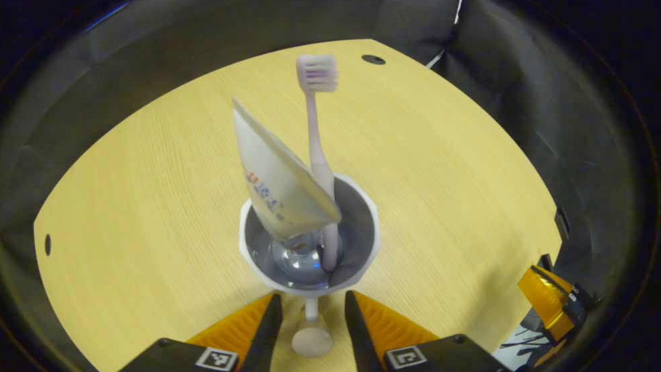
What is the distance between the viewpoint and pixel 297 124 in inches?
12.17

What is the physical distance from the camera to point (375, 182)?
0.275 meters

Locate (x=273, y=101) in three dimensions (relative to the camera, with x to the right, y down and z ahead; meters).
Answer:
(-0.094, -0.168, 0.334)

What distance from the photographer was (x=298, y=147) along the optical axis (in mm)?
287

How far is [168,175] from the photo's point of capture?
255mm

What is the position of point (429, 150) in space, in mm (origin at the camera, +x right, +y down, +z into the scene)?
(157, -68, 312)

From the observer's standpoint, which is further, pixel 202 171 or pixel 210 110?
pixel 210 110

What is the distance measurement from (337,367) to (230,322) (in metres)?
0.169

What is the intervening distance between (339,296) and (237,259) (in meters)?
0.122

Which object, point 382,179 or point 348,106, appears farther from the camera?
point 348,106

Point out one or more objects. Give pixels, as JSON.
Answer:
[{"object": "cream cup", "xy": [359, 231]}, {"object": "white toothpaste tube", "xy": [275, 171]}, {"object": "pale pink toothbrush", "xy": [321, 166]}]

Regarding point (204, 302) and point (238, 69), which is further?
point (238, 69)

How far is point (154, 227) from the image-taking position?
21.6 centimetres

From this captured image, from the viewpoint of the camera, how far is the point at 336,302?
192mm

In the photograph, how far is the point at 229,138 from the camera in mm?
291

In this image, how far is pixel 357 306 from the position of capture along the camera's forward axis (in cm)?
12.0

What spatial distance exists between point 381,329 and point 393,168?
0.780ft

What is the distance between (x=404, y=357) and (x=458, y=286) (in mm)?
225
